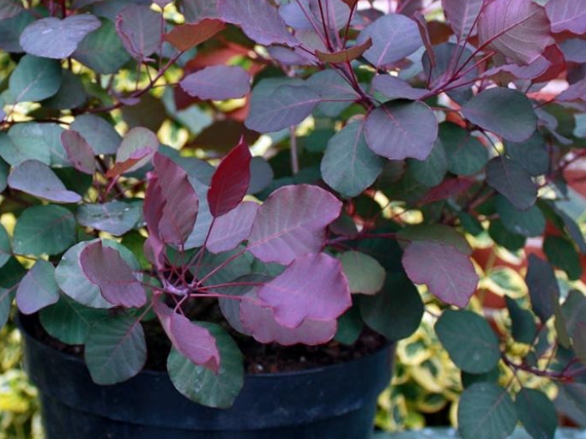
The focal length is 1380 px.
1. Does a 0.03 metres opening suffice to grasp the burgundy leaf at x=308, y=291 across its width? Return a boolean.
False
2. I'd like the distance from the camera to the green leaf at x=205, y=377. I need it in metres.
Approx. 0.838 metres
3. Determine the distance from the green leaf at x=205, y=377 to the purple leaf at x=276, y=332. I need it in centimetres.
Approx. 7.1 centimetres
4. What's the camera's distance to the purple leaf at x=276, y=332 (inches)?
Approx. 31.1 inches
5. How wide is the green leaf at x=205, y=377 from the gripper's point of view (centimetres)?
Approx. 4.3 centimetres
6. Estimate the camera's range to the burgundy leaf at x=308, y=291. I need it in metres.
Approx. 0.749 metres
